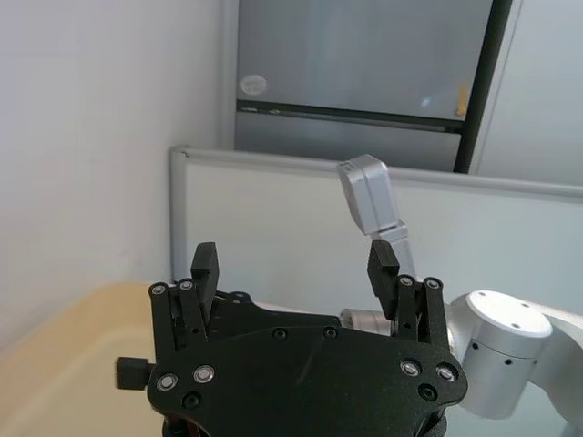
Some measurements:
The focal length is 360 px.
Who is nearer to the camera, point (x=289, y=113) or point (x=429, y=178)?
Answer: point (x=429, y=178)
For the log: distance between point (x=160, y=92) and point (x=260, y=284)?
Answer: 430 millimetres
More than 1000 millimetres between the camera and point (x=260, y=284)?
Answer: no
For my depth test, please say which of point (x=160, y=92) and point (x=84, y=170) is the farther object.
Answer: point (x=160, y=92)
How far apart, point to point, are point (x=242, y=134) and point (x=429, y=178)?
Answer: 598 millimetres
